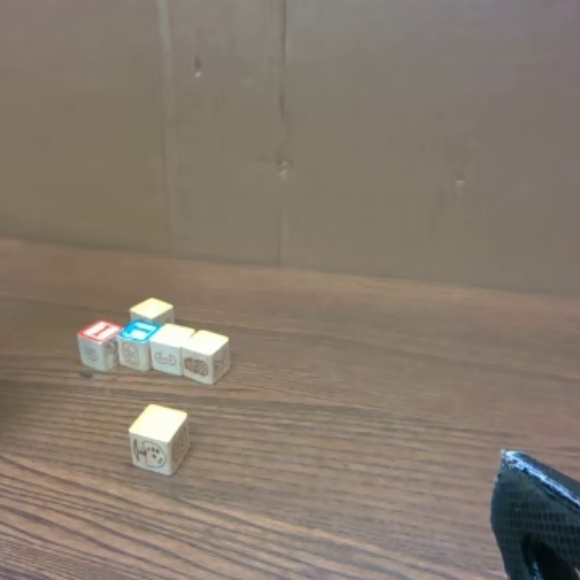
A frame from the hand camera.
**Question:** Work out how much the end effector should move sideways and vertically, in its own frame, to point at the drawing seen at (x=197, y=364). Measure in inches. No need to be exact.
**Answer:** You'd move 1 in left and 7 in down.

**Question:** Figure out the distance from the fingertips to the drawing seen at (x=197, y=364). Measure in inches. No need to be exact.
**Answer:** About 13 in straight-line.

